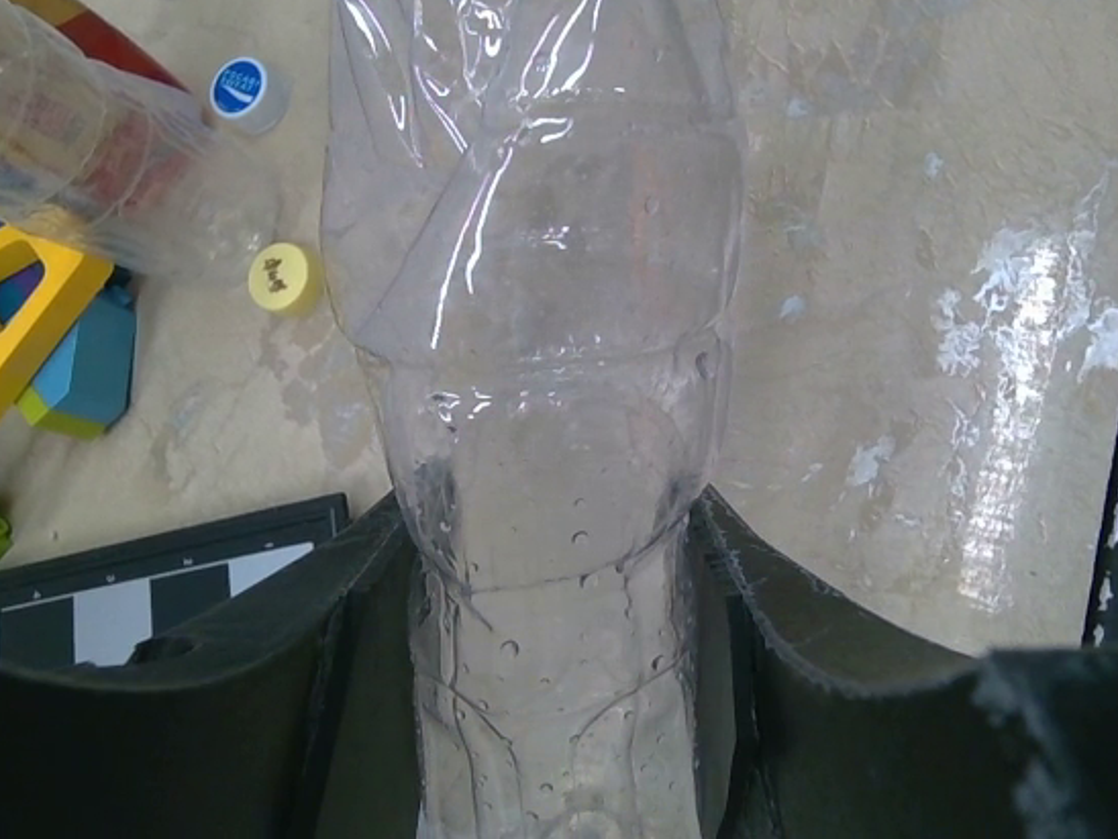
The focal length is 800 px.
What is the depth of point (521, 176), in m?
0.081
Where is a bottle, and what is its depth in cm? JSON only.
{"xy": [92, 156], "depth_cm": 24.9}
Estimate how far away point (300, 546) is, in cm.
28.8
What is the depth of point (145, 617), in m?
0.297
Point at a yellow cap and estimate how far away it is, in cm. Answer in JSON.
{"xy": [282, 272], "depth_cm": 32.4}
